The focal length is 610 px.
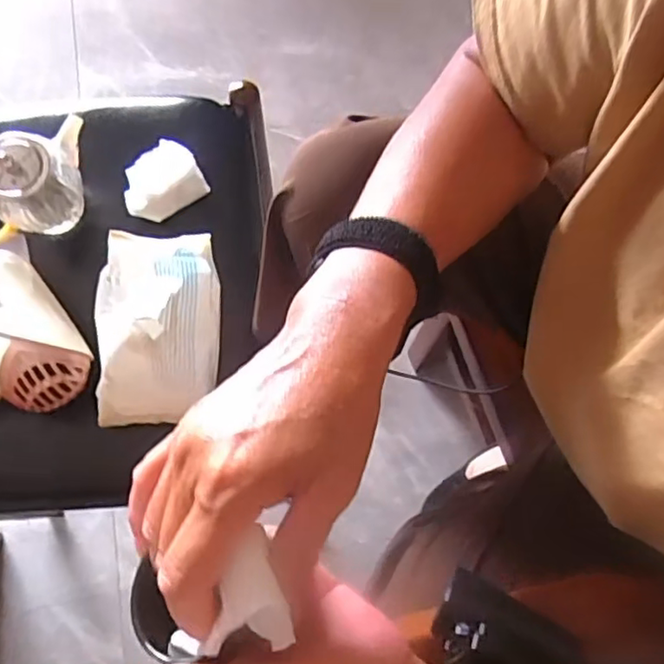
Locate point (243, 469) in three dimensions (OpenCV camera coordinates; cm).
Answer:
(-3.2, 5.0, 22.4)

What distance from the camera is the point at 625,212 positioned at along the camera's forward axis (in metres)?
0.289

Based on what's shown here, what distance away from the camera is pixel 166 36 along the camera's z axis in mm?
1259

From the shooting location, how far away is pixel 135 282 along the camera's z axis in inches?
23.34

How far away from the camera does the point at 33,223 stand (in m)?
0.616

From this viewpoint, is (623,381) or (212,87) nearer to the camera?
(623,381)

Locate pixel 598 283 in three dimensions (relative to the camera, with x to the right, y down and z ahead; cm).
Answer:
(14.5, -2.6, 32.8)

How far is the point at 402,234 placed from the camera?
0.947ft

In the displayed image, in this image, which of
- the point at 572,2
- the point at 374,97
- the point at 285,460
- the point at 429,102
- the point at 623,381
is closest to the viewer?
the point at 285,460

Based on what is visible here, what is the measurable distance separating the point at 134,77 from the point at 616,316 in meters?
1.224

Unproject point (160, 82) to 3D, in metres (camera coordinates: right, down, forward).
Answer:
(-0.347, -0.505, 1.253)

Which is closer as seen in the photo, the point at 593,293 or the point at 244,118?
the point at 593,293

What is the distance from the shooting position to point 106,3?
1337 mm

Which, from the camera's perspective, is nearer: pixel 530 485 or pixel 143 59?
pixel 530 485

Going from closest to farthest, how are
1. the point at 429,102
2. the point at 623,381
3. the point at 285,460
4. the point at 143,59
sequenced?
the point at 285,460, the point at 623,381, the point at 429,102, the point at 143,59

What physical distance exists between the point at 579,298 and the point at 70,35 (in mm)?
1323

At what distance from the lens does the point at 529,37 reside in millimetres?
297

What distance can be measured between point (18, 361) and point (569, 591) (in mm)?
474

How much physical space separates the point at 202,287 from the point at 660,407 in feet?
1.402

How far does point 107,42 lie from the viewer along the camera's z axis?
133.3 centimetres

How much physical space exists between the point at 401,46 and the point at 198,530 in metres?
1.458

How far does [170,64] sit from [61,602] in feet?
3.314

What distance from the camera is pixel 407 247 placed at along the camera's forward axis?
0.946 ft
